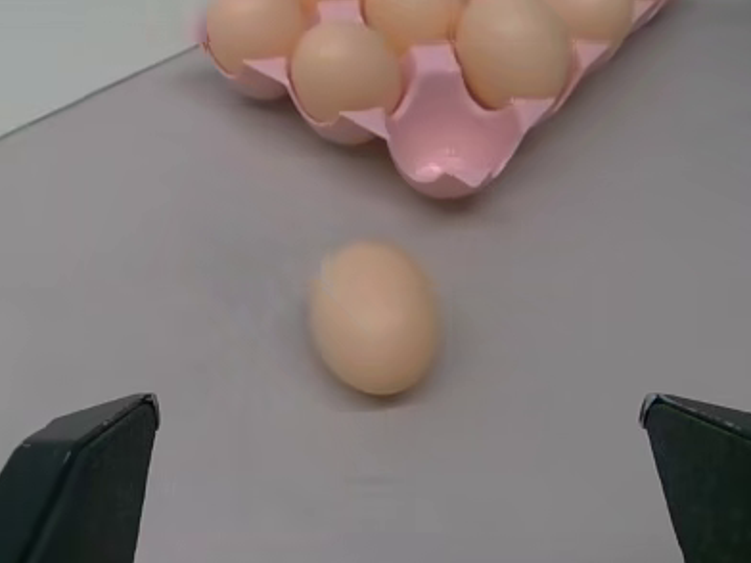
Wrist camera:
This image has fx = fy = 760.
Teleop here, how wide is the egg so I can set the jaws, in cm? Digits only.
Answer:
3.8
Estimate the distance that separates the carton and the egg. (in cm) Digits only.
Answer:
11.4
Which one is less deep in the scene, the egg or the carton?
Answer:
egg
